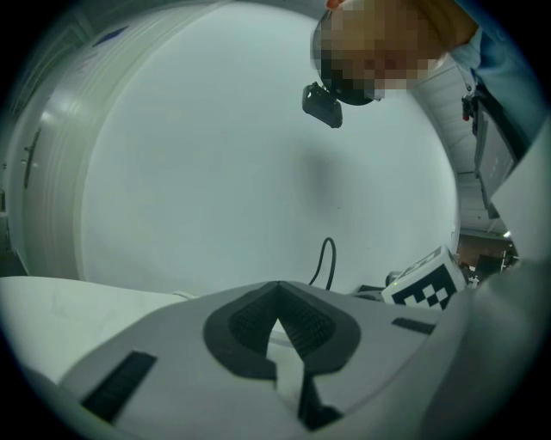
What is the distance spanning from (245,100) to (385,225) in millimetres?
501

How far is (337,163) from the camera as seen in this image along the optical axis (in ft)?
0.92

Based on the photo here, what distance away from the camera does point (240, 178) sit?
24.8 cm

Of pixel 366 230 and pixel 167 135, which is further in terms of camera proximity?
pixel 366 230

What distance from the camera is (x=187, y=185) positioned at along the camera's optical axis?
22.8cm

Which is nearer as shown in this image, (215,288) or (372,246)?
(215,288)

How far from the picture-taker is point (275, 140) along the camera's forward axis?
247 mm

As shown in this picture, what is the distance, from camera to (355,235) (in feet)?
1.04

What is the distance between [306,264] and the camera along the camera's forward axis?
306 mm

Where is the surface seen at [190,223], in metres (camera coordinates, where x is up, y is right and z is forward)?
(-0.009, -0.179, 0.243)

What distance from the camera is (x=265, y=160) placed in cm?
25.1

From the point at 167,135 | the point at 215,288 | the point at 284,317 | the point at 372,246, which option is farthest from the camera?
the point at 372,246

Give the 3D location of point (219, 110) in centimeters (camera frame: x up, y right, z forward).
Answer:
(23.1, -12.1, 21.3)

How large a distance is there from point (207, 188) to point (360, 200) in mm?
364

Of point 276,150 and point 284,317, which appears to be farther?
point 276,150

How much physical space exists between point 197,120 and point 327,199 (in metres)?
0.34

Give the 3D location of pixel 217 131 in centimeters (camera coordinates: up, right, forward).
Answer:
(18.1, -12.1, 22.2)

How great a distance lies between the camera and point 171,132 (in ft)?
0.65

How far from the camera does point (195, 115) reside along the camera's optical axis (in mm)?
204

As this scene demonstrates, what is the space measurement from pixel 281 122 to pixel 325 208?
217mm

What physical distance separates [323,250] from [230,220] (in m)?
0.23

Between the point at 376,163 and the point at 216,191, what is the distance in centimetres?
42.1

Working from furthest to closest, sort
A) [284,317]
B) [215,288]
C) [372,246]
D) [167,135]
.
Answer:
[372,246], [215,288], [167,135], [284,317]
